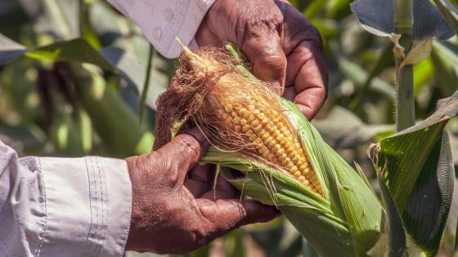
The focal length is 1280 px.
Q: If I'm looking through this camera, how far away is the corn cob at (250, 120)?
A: 0.987m.
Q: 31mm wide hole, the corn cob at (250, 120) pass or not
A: No.
